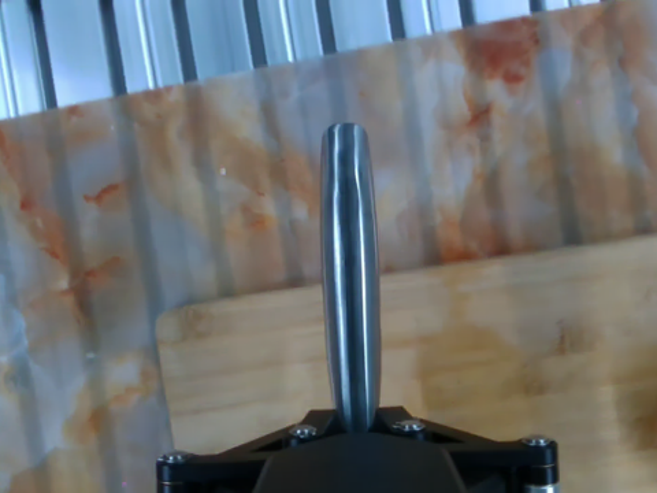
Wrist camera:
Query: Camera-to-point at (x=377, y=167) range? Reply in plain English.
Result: 0.352 metres or so.
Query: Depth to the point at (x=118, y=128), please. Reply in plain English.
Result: The point at (x=118, y=128) sits about 0.359 metres away.
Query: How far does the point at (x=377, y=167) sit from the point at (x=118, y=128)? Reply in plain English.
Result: About 0.148 metres apart.
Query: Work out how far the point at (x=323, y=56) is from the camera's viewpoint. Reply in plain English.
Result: Roughly 0.353 metres.
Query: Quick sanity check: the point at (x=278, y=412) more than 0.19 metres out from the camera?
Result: Yes.
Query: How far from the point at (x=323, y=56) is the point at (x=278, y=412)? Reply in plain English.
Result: Roughly 0.200 metres.
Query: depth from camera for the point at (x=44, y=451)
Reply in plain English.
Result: I'd estimate 0.361 metres.
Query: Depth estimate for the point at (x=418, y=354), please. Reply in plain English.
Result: Approximately 0.336 metres.
